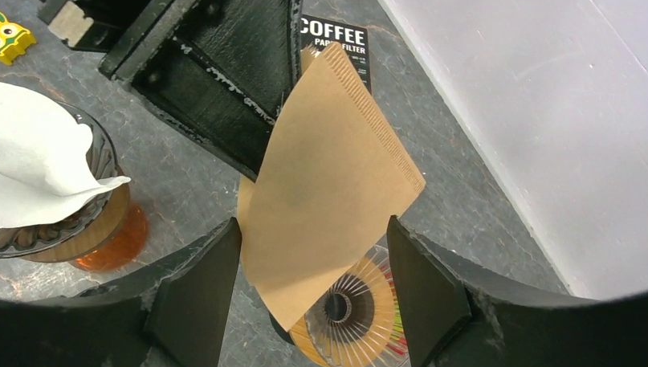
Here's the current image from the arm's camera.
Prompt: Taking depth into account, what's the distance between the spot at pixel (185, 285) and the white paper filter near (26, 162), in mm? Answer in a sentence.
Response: Measured point to point, the spot at pixel (185, 285) and the white paper filter near (26, 162) are 240 mm apart.

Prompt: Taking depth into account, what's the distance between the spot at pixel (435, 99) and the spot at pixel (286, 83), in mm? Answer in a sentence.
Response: Measured point to point, the spot at pixel (435, 99) and the spot at pixel (286, 83) are 543 mm apart.

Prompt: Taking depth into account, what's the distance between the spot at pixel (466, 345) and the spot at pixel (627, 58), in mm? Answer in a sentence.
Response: Measured point to point, the spot at pixel (466, 345) and the spot at pixel (627, 58) are 513 mm apart.

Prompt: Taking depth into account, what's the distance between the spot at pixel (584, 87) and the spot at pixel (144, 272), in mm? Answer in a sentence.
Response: Measured point to point, the spot at pixel (584, 87) and the spot at pixel (144, 272) are 564 mm apart.

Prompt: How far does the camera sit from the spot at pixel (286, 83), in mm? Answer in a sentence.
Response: From the lens, the spot at pixel (286, 83) is about 130 mm away.

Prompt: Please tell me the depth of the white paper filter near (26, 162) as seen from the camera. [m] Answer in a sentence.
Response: In camera coordinates, the white paper filter near (26, 162) has a depth of 0.241 m.

